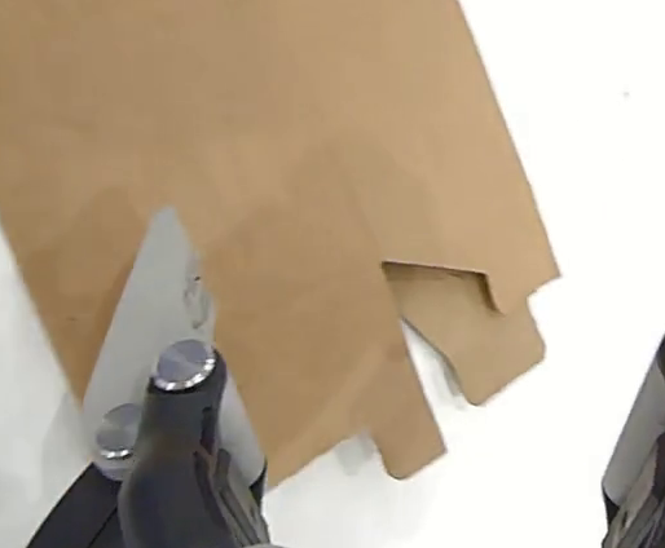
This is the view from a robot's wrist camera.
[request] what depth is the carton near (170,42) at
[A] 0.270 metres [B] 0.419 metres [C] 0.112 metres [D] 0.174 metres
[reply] D
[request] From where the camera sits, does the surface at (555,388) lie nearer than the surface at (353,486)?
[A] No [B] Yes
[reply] A
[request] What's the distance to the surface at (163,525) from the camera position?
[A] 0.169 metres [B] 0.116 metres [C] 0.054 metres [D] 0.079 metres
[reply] D
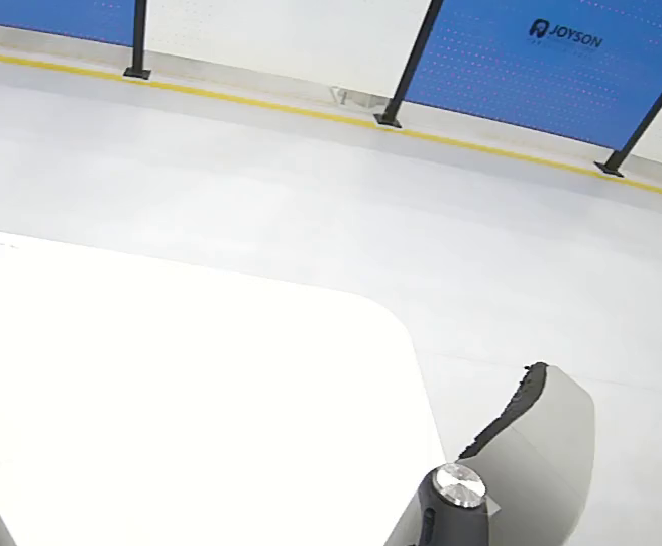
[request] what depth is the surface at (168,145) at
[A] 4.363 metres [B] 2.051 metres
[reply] B
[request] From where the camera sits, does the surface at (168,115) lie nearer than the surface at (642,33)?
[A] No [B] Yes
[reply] B
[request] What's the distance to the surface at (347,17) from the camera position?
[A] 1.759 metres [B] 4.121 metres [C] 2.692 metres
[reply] C
